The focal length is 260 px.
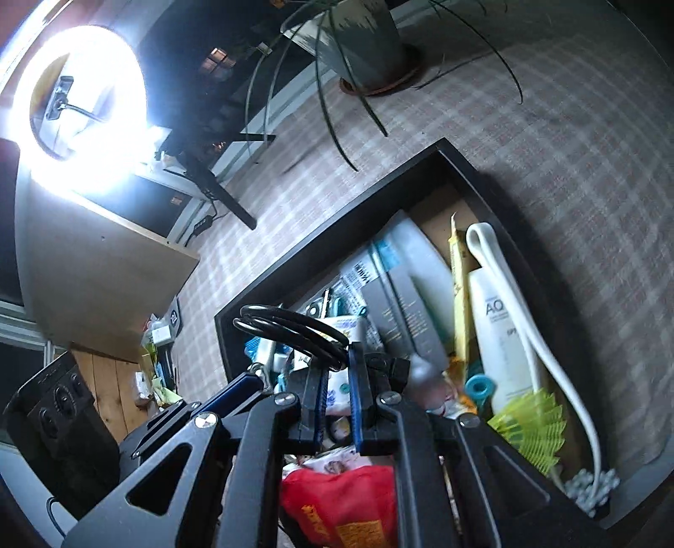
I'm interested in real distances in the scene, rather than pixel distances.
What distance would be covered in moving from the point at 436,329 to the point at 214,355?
1.097 ft

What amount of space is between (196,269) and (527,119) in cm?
54.8

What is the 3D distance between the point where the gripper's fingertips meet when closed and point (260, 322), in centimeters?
4.3

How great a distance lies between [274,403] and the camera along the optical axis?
8.0 cm

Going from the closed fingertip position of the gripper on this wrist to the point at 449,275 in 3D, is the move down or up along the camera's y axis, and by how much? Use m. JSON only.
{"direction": "up", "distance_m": 0.040}

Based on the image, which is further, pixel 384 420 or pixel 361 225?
pixel 361 225

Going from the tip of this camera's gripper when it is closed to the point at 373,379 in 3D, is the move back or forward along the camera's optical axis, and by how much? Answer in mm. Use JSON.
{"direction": "back", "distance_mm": 32}

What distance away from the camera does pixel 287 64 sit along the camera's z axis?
0.32 meters

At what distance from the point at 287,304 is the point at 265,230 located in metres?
0.12

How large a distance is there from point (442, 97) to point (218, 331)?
1.252 ft

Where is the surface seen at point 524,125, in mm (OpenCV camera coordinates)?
(183, -151, 171)

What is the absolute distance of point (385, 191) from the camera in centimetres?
19.8

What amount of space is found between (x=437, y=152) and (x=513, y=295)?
118mm

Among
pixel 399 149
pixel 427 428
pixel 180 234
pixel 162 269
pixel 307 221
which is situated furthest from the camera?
pixel 180 234

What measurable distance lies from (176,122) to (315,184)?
0.22m

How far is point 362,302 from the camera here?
22.3 centimetres

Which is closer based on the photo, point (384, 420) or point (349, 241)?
point (384, 420)

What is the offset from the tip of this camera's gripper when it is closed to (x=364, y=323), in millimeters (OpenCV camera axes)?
(19, -5, 61)

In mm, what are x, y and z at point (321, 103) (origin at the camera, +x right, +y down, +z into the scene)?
(-23, -261, 322)

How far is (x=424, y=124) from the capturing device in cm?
23.2

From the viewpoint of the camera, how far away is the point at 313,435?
0.07 metres

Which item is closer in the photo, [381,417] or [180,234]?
[381,417]

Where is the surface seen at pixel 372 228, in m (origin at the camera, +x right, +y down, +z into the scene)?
(0.031, -0.046, 0.227)

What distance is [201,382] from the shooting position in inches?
14.96

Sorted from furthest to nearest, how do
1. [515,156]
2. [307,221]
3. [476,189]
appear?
1. [307,221]
2. [515,156]
3. [476,189]

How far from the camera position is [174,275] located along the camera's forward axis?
44.1 centimetres

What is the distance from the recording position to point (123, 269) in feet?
1.25
